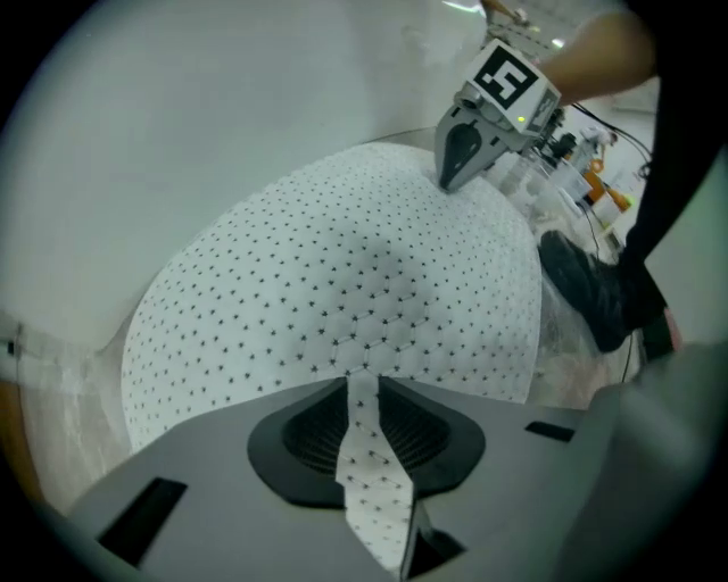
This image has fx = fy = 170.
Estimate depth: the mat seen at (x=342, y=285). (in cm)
14.1 cm
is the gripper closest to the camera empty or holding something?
it's holding part of the white material between its fingers.
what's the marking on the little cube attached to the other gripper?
a black and white square code
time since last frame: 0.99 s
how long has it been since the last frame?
it's been 0.99 s since the last frame.
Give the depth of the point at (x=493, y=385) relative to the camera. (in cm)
12.2 cm
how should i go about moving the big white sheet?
grip it gently by an edge and lift slowly so it doesn't crease or tear.
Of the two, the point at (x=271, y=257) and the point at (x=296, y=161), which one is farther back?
the point at (x=296, y=161)
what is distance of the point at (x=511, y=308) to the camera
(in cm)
15.8 cm
